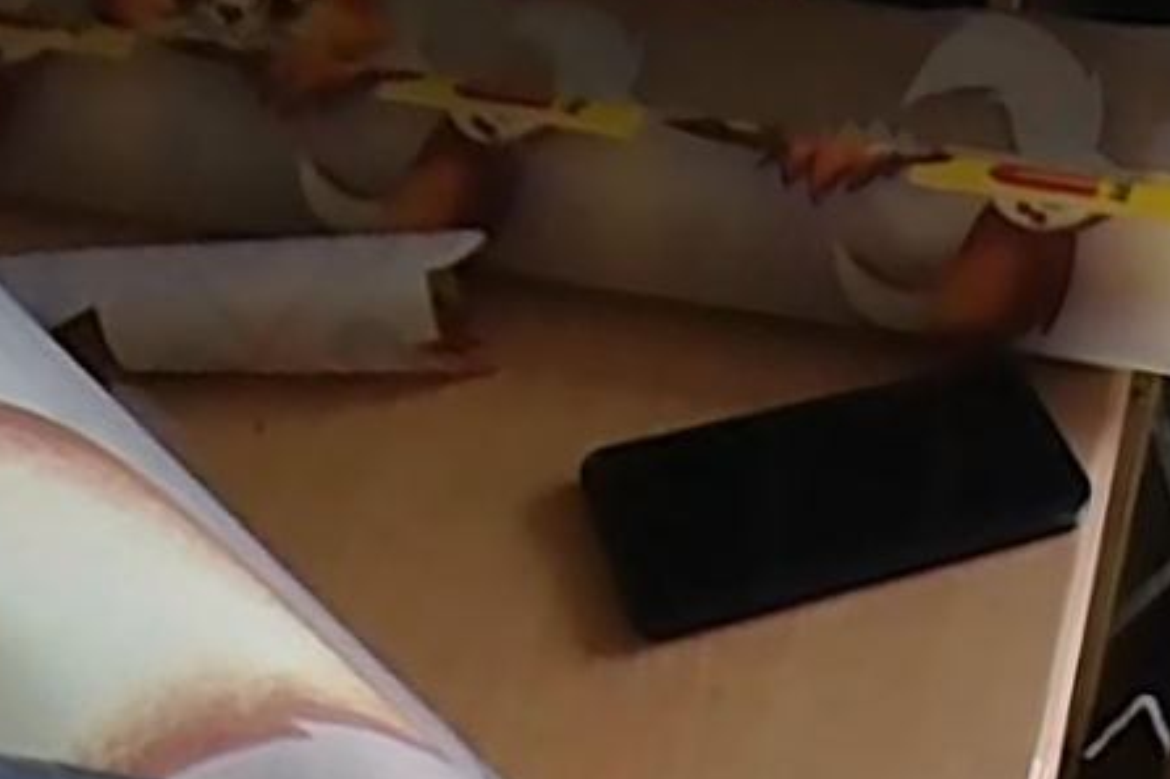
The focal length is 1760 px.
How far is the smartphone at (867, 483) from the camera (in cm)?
57.5
